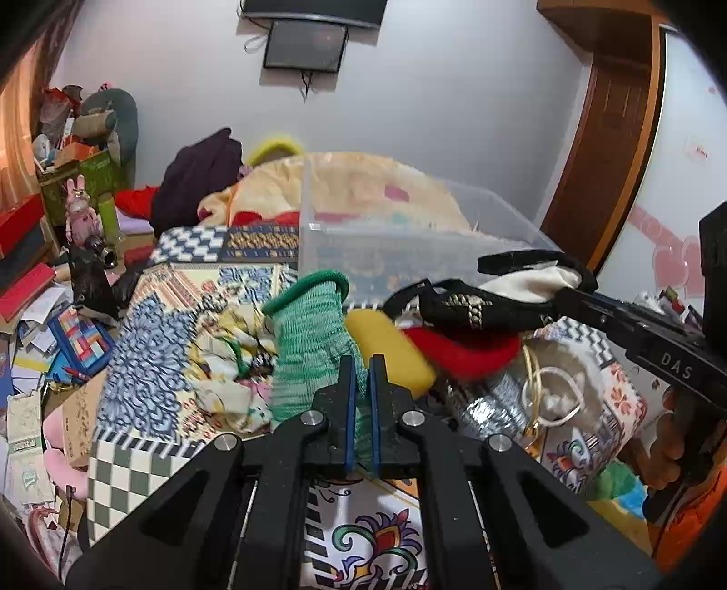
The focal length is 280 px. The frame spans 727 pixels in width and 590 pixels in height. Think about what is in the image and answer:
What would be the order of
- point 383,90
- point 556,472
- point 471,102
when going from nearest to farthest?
1. point 556,472
2. point 383,90
3. point 471,102

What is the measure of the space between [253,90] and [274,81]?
0.123m

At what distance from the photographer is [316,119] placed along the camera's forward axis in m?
1.314

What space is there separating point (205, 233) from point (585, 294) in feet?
1.174

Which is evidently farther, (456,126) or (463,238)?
(456,126)

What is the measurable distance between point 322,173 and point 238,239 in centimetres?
12.0

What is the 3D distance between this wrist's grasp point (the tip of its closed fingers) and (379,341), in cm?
3.4

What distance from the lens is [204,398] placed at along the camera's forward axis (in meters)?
0.124

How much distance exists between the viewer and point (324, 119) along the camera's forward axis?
1.322 metres

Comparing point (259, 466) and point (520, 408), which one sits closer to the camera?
point (259, 466)

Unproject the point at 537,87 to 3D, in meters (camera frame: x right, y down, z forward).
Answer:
(1.267, -1.503, 1.317)

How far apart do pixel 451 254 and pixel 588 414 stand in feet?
0.512

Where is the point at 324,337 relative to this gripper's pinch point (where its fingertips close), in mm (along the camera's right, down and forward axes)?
(-19, -13, 4)

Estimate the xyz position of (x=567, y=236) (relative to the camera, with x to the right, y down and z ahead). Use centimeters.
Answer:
(164.0, -45.8, 178.9)

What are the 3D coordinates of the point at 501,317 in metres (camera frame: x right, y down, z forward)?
(0.084, 0.015, 0.156)

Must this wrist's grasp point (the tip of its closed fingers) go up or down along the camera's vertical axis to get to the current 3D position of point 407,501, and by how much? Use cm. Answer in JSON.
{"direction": "down", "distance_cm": 7.9}

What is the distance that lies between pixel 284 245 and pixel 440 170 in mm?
1698

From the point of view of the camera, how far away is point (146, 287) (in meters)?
0.200

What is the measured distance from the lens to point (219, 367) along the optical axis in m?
0.140

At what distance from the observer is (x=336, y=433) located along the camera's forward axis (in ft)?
0.246

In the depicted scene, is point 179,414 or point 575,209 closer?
point 179,414

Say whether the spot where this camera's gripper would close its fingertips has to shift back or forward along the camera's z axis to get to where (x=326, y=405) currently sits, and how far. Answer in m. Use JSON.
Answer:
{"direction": "back", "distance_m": 0.043}

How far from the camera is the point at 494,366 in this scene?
0.482 ft

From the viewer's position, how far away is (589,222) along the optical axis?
5.098 ft

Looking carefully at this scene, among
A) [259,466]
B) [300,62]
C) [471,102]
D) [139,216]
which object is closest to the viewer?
[259,466]

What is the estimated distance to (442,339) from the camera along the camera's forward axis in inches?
6.57

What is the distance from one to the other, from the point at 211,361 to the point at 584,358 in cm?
23.2
